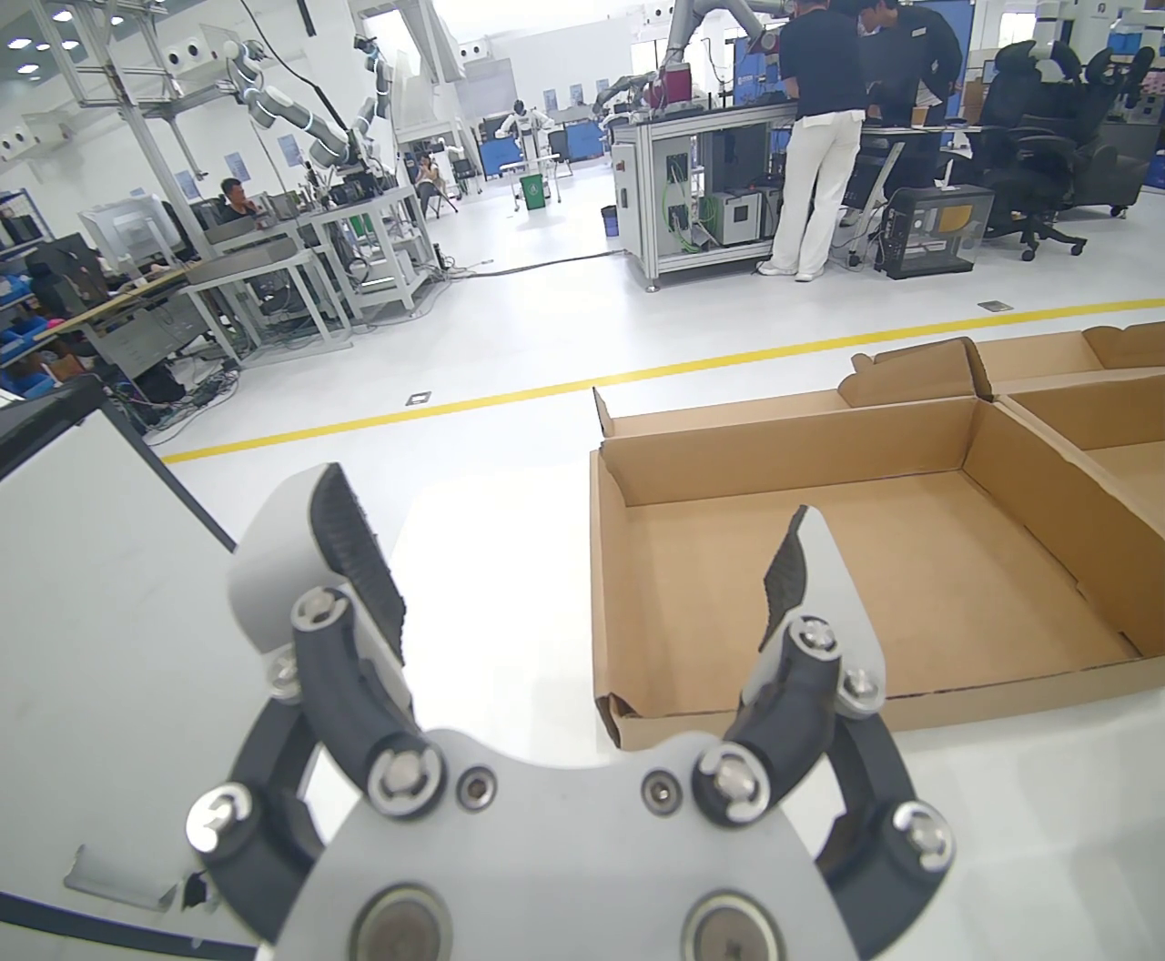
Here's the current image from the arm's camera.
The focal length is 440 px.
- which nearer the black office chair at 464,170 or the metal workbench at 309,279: the metal workbench
